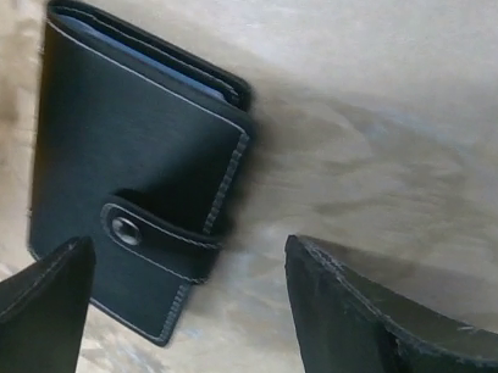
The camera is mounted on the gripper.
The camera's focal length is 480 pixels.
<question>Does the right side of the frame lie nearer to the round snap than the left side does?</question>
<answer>no</answer>
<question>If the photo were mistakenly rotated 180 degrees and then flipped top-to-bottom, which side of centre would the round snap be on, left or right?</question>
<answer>right</answer>
